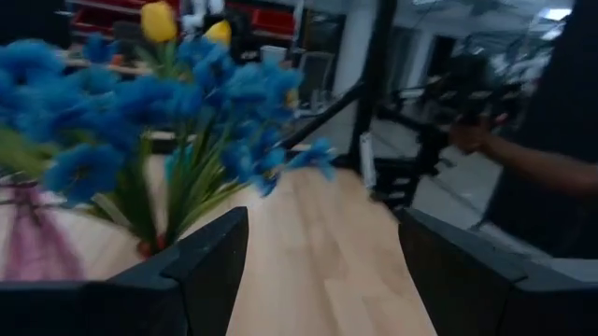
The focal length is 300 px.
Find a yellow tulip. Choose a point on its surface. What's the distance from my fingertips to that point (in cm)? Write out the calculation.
Where the fingertips would meet: at (329, 223), depth ≈ 11.0 cm
Yellow tulip: at (159, 24), depth ≈ 39.1 cm
Ahead = object depth - fingertip depth = 39.1 - 11.0 = 28.1 cm
Right of the fingertips ≈ -19.5 cm
Down from the fingertips ≈ -20.9 cm
Distance = sqrt(ahead^2 + right^2 + down^2) = sqrt(28.1^2 + (-19.5)^2 + (-20.9)^2) = 40.1 cm
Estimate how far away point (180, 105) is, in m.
0.186
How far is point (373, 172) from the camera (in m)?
0.790
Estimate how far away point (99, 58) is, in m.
0.252
